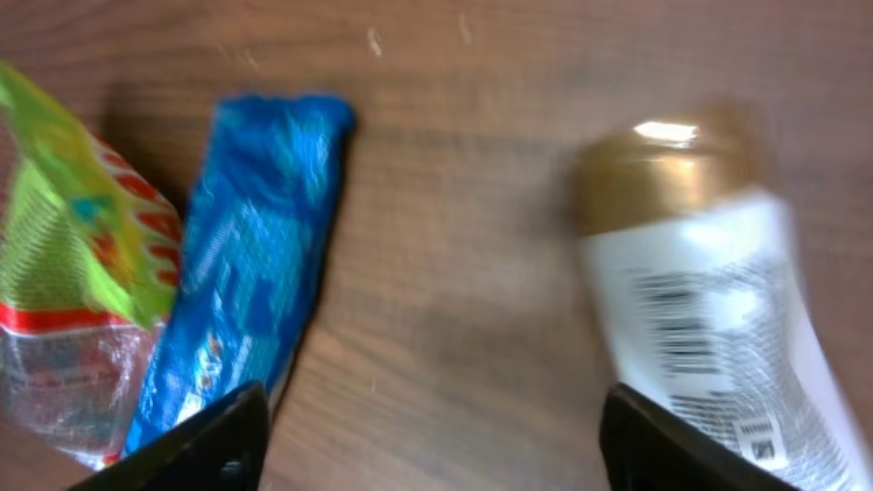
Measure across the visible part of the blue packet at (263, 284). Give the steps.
True size ≈ 4.8 cm
Endpoints: (182, 263), (314, 298)
Apparent size = sqrt((314 - 182)^2 + (298 - 263)^2) = 137 px
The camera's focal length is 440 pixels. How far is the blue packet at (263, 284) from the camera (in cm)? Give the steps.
Distance from the camera = focal length * true size / apparent size = 440 * 4.8 / 137 = 15.4 cm
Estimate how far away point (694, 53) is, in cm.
14.7
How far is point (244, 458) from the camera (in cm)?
8.4
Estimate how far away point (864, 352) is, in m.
0.133
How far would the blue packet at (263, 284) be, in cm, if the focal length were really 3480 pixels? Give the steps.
Distance from the camera = focal length * true size / apparent size = 3480 * 4.8 / 137 = 121.9 cm
